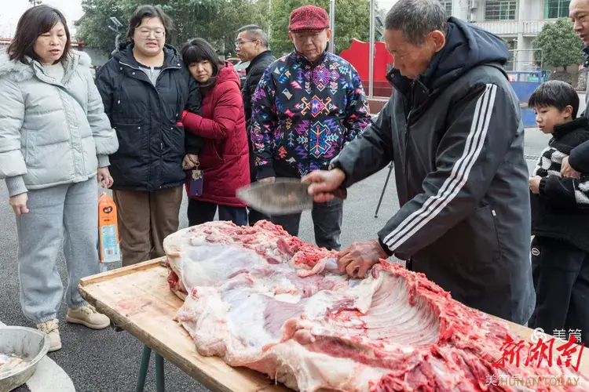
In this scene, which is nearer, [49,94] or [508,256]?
[508,256]

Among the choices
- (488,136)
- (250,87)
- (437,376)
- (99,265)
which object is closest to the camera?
(437,376)

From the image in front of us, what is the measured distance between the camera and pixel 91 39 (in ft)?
109

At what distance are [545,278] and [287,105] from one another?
226cm

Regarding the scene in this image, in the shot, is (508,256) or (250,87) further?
(250,87)

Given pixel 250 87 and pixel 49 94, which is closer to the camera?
pixel 49 94

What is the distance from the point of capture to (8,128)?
3.38 meters

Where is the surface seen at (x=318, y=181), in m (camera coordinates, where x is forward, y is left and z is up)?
(2.71, -0.12, 0.07)

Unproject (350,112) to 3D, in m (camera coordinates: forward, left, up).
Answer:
(4.38, -0.47, 0.70)

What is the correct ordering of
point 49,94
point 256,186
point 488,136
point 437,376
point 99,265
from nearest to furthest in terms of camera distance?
point 437,376
point 488,136
point 256,186
point 49,94
point 99,265

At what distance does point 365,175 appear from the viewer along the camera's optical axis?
2773 mm

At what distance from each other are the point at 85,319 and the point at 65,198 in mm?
992

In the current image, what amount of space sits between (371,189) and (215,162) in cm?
461

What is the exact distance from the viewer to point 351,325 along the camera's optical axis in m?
1.96

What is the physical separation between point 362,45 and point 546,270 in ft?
43.1

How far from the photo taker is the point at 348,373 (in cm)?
169

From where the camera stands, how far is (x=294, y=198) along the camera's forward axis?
2.77m

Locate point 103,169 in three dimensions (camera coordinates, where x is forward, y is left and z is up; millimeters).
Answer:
(4035, 1470, 202)

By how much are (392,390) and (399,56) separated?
4.65ft

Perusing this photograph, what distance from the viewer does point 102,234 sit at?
4289 millimetres

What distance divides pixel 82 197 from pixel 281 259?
1936 millimetres

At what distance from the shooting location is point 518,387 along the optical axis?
1.59m

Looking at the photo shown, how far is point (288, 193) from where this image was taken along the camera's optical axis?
278cm
